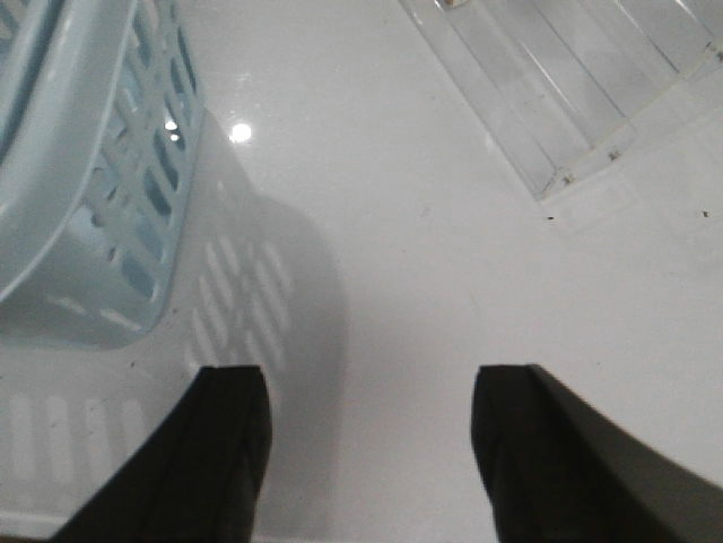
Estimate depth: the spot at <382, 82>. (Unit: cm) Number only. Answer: 35.4
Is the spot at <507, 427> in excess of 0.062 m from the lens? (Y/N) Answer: Y.
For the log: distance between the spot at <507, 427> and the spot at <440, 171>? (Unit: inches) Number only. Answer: 9.8
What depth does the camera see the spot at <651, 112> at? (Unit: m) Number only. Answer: 0.345
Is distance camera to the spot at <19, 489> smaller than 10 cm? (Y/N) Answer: N.
